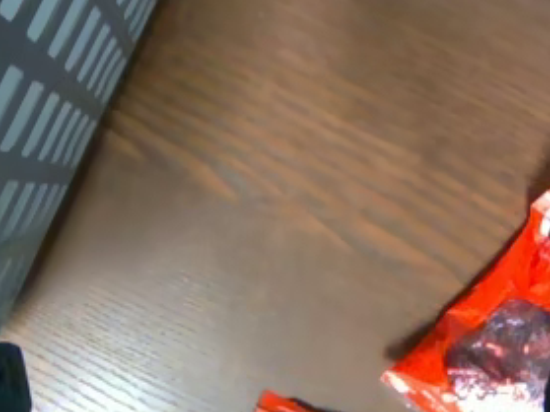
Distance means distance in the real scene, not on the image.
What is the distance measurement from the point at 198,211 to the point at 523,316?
0.193 m

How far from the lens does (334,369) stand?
1.243ft

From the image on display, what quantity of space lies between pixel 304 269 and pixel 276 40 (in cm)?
13.9

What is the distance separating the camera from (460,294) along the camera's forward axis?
381 mm

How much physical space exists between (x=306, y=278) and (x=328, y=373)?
0.182ft

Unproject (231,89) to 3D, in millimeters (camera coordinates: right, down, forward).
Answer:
(-26, -70, 383)

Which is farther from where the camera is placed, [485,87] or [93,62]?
[485,87]

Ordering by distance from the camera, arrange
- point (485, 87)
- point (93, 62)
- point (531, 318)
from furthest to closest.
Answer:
point (485, 87), point (531, 318), point (93, 62)

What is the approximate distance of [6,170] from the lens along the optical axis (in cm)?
22.9

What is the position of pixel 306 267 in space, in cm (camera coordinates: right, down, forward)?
(1.9, 3.5, 38.0)

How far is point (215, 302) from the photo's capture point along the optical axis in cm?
37.9

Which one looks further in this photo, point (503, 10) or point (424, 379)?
point (503, 10)

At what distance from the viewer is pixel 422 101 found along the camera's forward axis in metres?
0.385

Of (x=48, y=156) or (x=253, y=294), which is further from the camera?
(x=253, y=294)

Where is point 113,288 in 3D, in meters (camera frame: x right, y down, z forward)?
(-0.094, 0.048, 0.379)

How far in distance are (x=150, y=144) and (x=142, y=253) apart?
6.4 cm

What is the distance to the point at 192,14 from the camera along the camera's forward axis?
1.261 feet

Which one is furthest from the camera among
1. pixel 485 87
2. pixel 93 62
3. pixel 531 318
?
pixel 485 87

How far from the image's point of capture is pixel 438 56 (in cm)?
38.6

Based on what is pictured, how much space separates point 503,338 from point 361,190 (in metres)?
0.114

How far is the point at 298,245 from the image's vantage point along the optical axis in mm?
381

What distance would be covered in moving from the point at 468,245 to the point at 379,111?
0.314 feet

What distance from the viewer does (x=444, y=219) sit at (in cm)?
38.2
